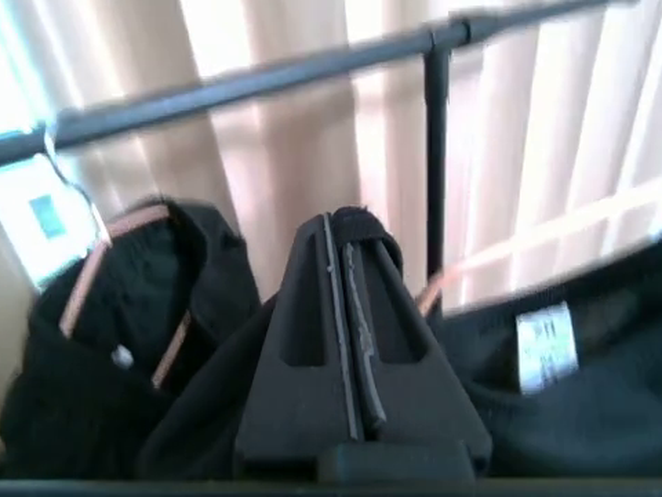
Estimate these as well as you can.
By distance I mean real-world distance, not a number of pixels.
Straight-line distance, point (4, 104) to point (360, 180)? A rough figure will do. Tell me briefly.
Point (4, 104) and point (360, 180) sit about 18 inches from each other.
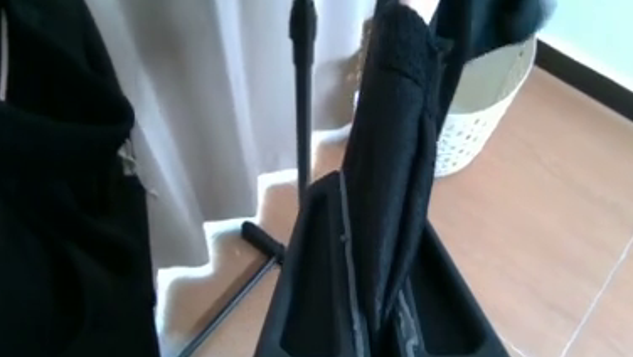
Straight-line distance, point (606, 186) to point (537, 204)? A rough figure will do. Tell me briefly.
Point (606, 186) and point (537, 204) sit about 8 inches from each other.
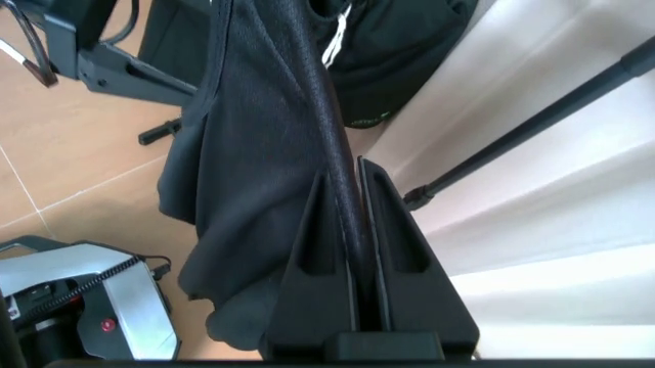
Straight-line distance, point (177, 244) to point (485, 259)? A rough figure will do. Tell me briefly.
Point (177, 244) and point (485, 259) sit about 36 inches from each other.
